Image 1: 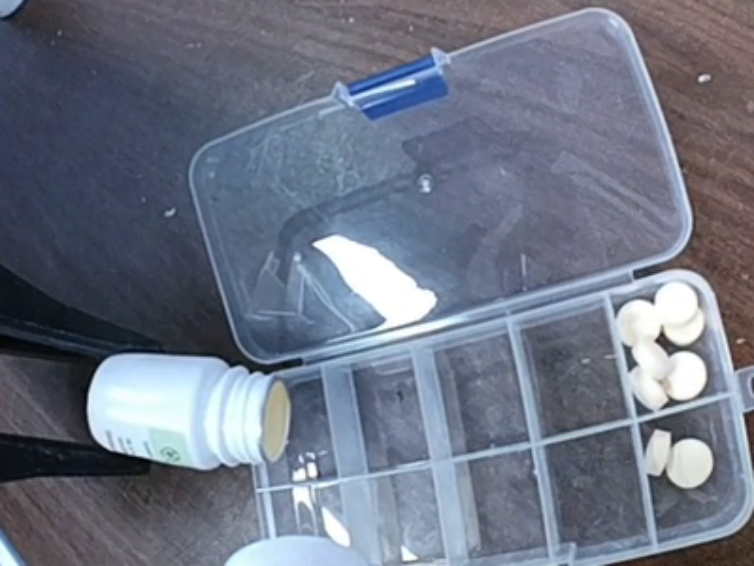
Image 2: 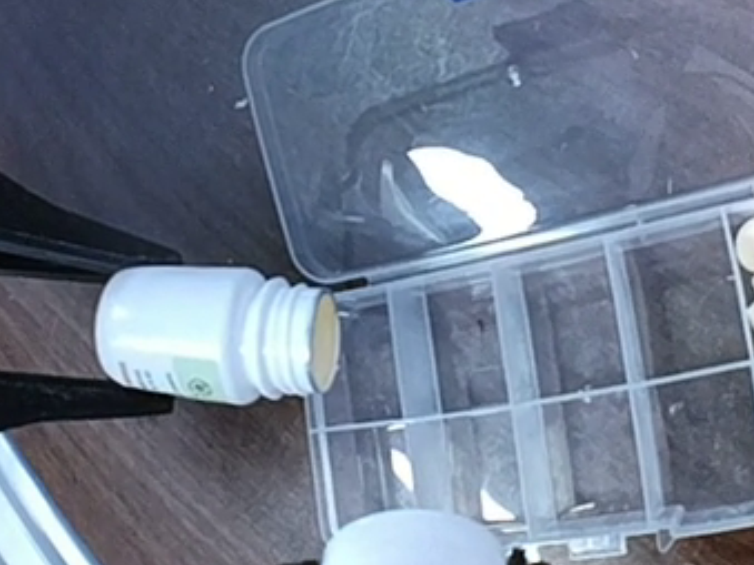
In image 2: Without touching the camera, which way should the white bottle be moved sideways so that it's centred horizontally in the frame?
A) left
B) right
B
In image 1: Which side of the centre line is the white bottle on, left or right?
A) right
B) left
B
